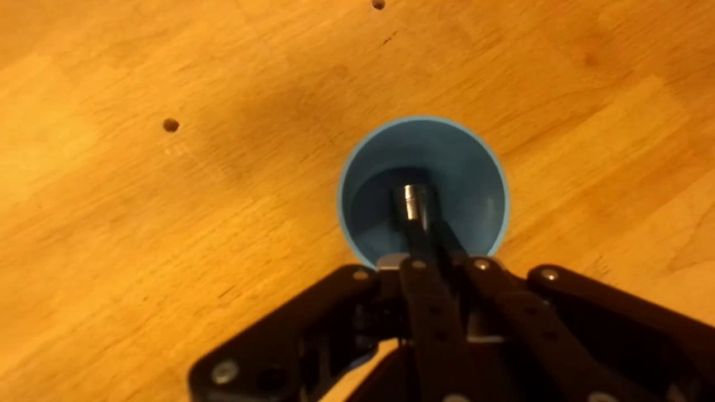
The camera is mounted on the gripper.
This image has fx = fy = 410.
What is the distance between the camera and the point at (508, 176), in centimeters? Around 27.3cm
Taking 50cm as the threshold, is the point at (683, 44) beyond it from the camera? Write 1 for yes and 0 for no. 0
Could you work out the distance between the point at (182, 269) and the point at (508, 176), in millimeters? Around 218mm
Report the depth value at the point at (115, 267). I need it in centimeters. Around 25.5cm
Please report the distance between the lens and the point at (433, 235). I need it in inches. Around 6.2in
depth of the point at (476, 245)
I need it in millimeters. Around 191mm
